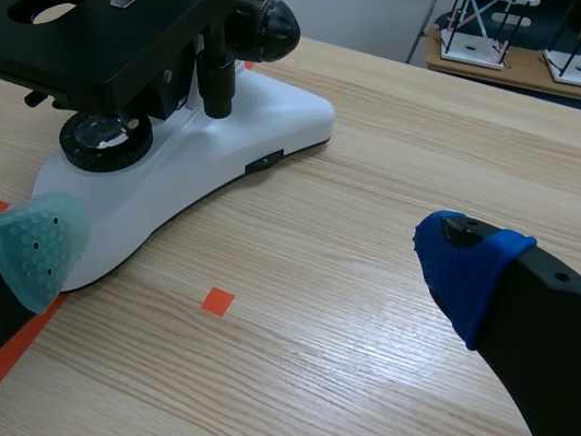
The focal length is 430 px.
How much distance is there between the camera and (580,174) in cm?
45.3

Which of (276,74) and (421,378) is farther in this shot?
(276,74)

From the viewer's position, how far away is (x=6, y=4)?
0.215 metres

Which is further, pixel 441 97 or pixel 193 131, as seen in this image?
pixel 441 97

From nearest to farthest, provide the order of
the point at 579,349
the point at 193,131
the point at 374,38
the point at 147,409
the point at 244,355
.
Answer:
the point at 579,349, the point at 147,409, the point at 244,355, the point at 193,131, the point at 374,38

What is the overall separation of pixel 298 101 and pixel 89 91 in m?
0.248

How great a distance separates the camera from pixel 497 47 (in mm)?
1142

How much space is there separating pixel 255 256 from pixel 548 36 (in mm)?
1232

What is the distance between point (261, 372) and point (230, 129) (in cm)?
19.7

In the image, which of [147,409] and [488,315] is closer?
[488,315]

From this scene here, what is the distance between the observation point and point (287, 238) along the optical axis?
1.209ft

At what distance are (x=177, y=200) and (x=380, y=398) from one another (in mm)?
211

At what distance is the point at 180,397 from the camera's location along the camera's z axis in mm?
282

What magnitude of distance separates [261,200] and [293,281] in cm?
8.8

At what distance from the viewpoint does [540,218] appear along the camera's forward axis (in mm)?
409

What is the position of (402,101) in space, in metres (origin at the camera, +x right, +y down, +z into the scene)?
(0.131, -0.138, 0.503)

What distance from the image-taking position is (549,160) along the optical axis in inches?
18.21

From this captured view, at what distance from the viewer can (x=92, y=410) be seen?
272mm

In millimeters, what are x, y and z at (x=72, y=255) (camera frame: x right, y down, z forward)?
(-57, 10, 109)

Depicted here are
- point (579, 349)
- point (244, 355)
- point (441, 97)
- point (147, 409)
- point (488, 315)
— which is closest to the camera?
point (579, 349)

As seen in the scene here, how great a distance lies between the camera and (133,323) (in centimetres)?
31.0

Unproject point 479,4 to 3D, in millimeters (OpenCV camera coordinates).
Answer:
(507, -570, 1136)

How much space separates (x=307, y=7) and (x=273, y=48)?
1.077 metres
